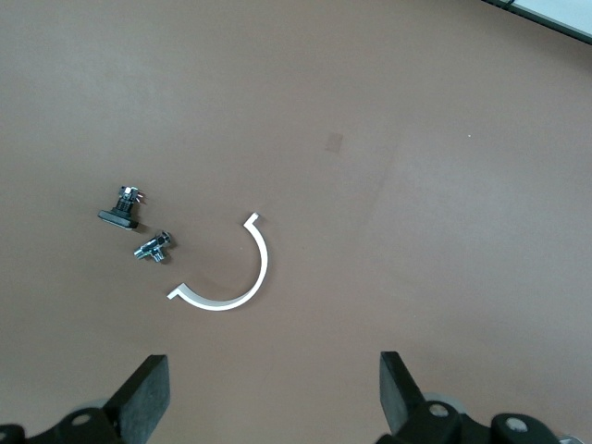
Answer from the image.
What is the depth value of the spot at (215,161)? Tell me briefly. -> About 0.568 m.
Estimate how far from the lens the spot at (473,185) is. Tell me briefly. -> 0.571 m from the camera.
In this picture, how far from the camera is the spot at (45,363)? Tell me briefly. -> 0.607 m from the camera.
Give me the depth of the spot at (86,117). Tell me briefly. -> Roughly 0.561 m.
